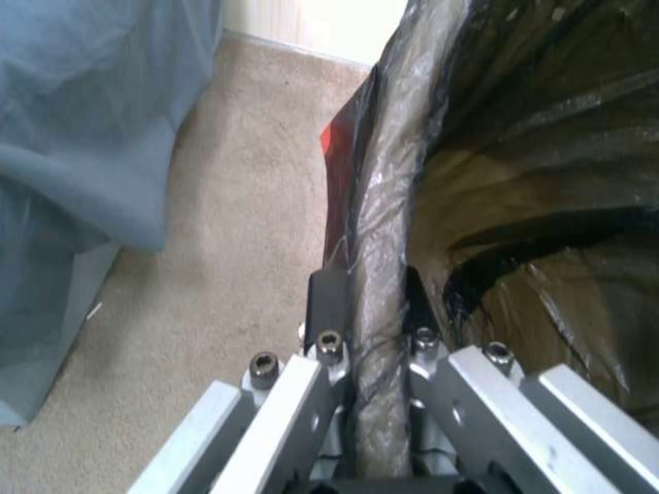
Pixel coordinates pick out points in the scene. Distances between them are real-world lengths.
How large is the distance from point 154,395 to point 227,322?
0.104 m

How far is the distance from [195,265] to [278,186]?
177 millimetres

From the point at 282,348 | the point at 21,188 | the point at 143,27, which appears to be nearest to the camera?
the point at 21,188

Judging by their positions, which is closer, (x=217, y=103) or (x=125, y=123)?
(x=125, y=123)

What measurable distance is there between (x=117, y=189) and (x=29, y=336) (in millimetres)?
114

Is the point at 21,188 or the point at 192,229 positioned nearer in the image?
the point at 21,188

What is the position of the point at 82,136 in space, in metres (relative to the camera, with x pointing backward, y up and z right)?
(-0.283, 0.072, -0.211)

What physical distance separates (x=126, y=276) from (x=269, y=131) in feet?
1.066

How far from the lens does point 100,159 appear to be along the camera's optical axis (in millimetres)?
303

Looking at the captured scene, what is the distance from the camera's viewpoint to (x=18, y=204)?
23.5 cm

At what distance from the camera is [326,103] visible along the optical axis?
0.734 m

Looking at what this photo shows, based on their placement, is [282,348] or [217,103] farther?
[217,103]

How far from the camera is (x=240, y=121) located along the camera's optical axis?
648 millimetres

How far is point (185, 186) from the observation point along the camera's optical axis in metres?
0.541

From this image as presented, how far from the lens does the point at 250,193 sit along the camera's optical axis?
1.839 feet

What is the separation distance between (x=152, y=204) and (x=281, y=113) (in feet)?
1.265

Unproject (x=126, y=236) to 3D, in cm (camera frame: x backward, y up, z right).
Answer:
(-32.0, 0.9, -19.4)

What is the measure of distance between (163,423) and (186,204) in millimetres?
254

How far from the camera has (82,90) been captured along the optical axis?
0.275 metres

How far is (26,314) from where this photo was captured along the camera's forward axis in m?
0.262

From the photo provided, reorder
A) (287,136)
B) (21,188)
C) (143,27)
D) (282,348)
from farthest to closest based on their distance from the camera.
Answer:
1. (287,136)
2. (282,348)
3. (143,27)
4. (21,188)

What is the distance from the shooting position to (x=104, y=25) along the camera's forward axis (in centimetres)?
28.5

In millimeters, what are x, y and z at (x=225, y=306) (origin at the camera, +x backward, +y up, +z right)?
(-451, -58, -139)
